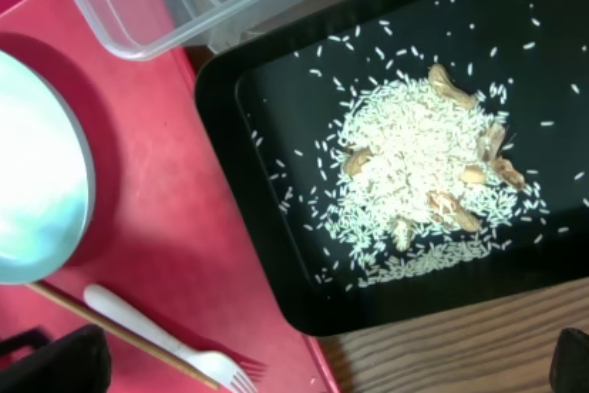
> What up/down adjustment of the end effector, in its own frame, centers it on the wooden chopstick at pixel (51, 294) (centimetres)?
16.6 centimetres down
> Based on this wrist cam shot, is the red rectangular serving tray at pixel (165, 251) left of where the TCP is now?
yes
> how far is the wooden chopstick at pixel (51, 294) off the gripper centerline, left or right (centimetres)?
22.6 centimetres to the left
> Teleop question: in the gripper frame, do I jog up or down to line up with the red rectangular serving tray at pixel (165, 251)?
down
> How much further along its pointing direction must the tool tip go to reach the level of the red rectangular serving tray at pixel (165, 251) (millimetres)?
220 millimetres
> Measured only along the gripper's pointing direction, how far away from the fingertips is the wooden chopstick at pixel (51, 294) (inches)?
8.8 inches
